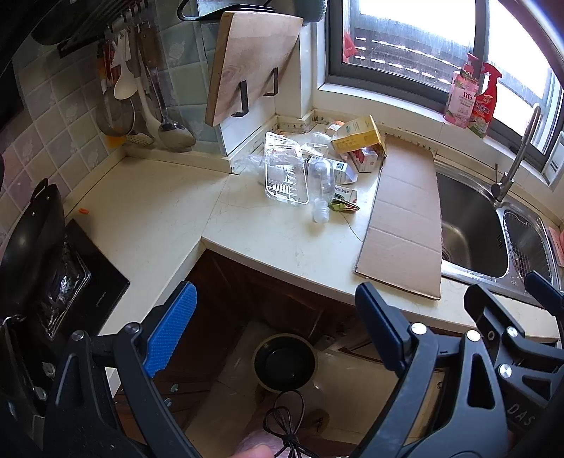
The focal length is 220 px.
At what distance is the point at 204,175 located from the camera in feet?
1.71

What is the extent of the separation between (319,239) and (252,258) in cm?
12.4

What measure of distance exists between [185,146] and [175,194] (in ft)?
0.43

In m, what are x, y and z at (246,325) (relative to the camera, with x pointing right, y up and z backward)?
(-0.157, -0.511, -1.001)

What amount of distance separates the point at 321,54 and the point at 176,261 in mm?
757

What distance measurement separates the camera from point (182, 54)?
0.30 meters

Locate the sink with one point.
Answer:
(469, 226)

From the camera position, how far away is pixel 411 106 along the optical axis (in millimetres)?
561

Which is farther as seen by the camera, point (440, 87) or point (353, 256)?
point (440, 87)

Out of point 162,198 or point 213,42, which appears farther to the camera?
point 162,198

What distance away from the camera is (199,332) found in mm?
552

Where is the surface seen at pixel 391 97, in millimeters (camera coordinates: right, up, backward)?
(403, 450, -601)

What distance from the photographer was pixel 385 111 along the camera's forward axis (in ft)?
1.89

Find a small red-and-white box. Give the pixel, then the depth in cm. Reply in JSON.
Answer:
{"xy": [367, 159], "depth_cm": 47.0}

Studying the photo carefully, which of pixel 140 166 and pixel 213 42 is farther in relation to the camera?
pixel 140 166

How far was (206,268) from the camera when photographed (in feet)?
1.54

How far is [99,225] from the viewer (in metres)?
0.45

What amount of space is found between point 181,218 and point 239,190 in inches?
5.64

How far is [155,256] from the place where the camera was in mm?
377
